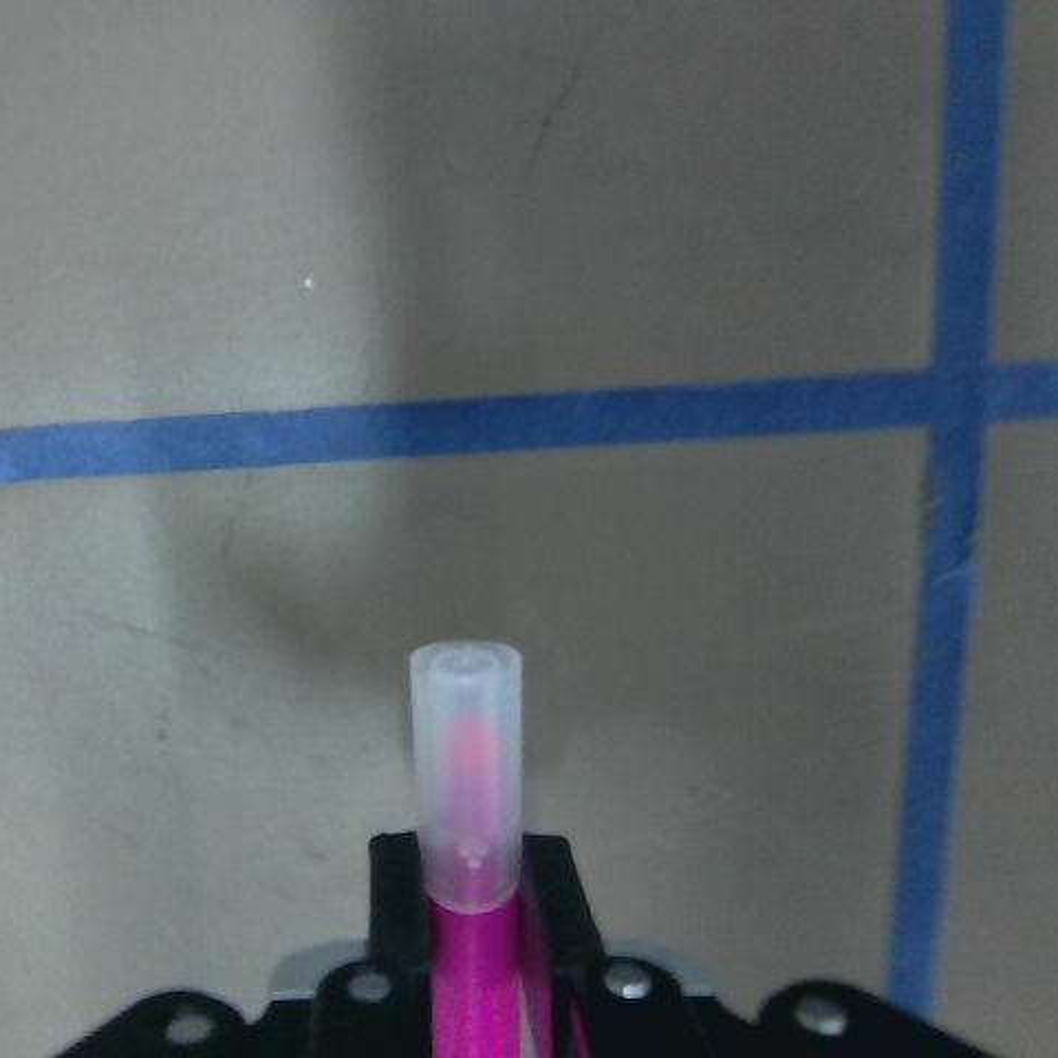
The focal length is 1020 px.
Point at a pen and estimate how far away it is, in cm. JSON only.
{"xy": [463, 682], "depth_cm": 14.4}
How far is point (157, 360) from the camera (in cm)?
19.1
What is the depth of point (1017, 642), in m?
0.203
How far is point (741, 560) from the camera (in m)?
0.198
